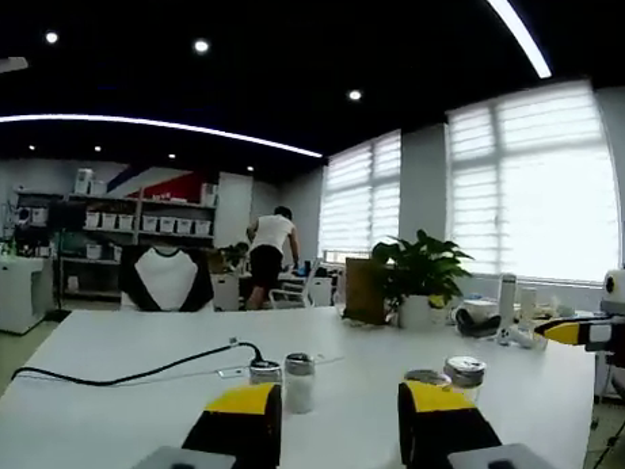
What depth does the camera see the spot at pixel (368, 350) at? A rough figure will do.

0.7m

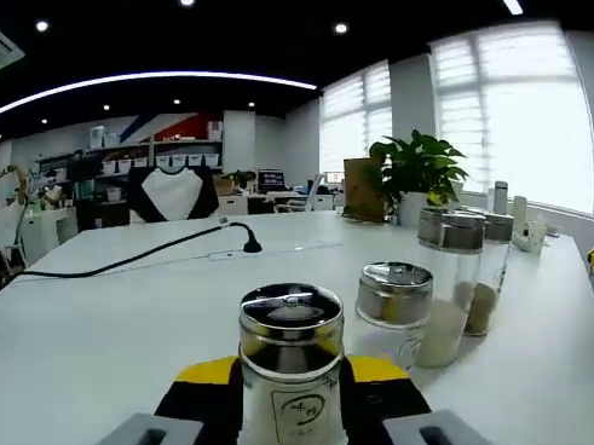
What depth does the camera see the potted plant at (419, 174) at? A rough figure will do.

0.8m

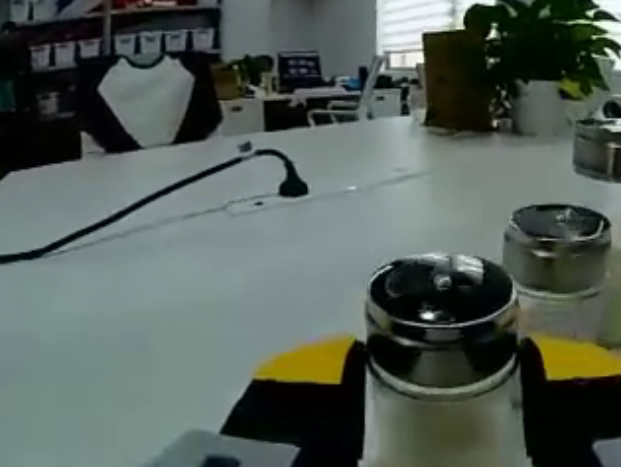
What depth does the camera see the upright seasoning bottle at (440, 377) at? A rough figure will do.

0.1m

